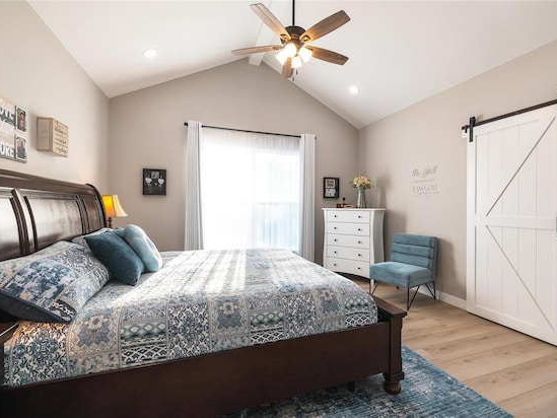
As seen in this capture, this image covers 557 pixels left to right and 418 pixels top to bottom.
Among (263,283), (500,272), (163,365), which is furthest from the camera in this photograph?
(500,272)

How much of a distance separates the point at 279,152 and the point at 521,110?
3.10m

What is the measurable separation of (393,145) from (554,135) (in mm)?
2106

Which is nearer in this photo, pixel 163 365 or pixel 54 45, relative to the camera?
pixel 163 365

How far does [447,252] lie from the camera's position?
10.9 ft

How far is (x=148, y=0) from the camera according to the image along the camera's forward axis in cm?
241

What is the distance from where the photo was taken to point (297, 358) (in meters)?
1.57

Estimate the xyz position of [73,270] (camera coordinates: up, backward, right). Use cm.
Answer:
(-33, -156, -111)

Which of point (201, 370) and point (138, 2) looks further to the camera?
point (138, 2)

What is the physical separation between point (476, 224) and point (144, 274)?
334 cm

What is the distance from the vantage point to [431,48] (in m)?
2.90

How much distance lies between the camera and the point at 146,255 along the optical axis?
2197 mm

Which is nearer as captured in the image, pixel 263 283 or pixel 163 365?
pixel 163 365

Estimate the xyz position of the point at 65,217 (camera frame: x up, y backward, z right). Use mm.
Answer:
(-68, -2260, -1663)

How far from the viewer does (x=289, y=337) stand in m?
1.57

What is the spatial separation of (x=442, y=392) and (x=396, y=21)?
10.9ft

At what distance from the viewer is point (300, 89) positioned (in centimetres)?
468

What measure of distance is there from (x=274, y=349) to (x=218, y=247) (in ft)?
9.41

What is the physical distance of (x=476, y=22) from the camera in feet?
7.98

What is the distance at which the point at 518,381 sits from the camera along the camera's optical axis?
1797mm

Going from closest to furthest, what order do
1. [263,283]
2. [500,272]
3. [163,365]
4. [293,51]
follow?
1. [163,365]
2. [263,283]
3. [293,51]
4. [500,272]

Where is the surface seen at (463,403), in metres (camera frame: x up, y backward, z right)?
(-1.20, -1.61, 1.14)

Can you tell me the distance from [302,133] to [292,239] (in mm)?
1834
